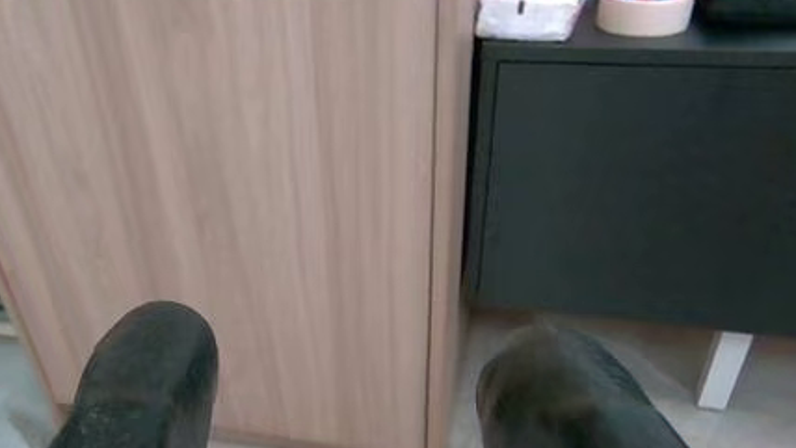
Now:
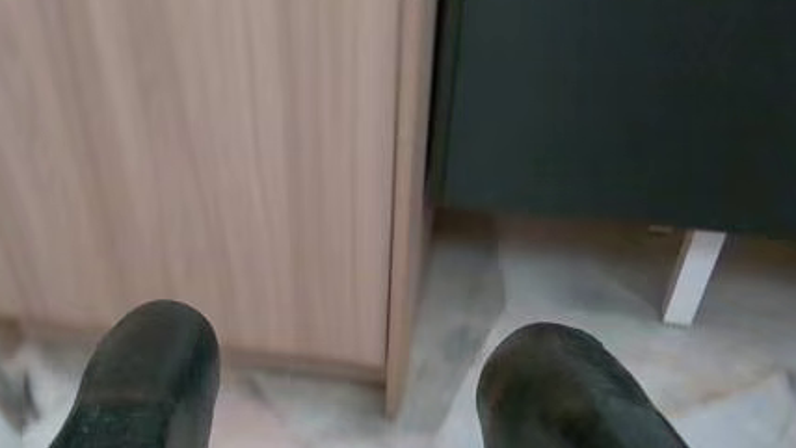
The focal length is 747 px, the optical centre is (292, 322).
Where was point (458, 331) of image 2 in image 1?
hidden
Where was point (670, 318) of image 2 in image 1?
[704, 403]
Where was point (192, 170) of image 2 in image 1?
[243, 286]
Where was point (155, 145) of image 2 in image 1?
[210, 265]
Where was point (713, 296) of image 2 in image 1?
[746, 381]
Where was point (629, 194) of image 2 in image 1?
[657, 297]
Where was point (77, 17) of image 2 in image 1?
[141, 159]
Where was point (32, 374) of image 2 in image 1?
out of view
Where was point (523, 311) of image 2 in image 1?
hidden
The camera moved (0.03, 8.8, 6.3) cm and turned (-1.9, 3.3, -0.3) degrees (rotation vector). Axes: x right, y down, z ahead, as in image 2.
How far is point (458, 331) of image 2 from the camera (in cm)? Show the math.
Same point in image 1: hidden, so can't triangulate
Estimated depth ≈ 103.8 cm
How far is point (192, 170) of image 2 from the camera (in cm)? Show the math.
Same point in image 1: (243, 286)
Lens distortion: small
Corrected for the turn = (243, 286) rotated by (1.9, -3.3, 0.3) degrees = (200, 260)
Shift in y = 260 − 170 = 90 px
Pixels from centre = 260 − 322 = -62 px
Depth = (focal length × move down − pixels from centre × move ahead) / shift = (747 × 8.8 − (-62) × 6.3) / 90 = (6573.6 − (-390.6)) / 90 = 6964.2 / 90 = 77.4 cm
